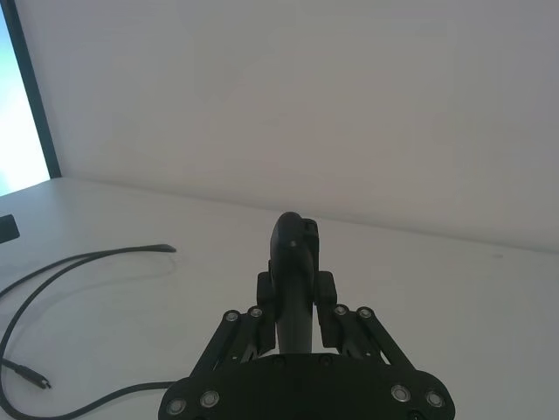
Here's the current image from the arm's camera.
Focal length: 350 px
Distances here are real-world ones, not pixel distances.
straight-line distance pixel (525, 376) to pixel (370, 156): 32.9 cm
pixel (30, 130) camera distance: 72.6 cm
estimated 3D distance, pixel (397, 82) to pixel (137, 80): 43.4 cm
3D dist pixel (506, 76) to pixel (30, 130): 86.9 cm
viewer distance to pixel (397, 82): 47.2 cm
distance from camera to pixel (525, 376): 30.0 cm
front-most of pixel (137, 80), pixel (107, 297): Pixel (107, 297)
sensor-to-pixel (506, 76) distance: 43.0 cm
